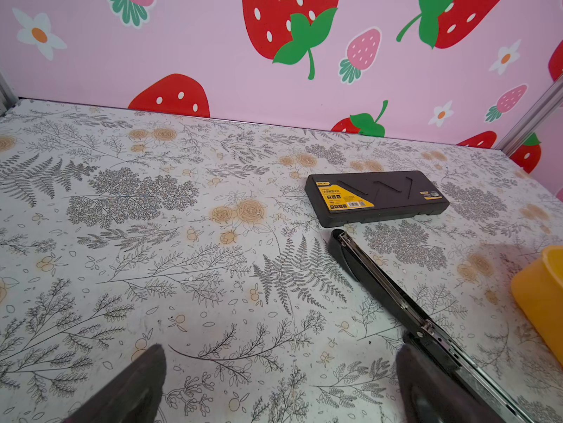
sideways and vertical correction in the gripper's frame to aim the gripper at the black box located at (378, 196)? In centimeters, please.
The alignment correction needed for the black box located at (378, 196) in gripper coordinates is 16 cm to the right and 5 cm down.

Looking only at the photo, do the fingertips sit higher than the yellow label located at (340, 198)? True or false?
False.

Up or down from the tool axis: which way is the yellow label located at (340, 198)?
For pointing at the yellow label located at (340, 198), the required vertical shift in gripper coordinates is down.

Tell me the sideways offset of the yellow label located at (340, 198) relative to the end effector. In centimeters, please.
9 cm to the right to line up with the yellow label located at (340, 198).

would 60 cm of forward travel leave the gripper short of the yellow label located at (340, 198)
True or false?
False

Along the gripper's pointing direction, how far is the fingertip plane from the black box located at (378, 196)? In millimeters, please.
300 mm forward.

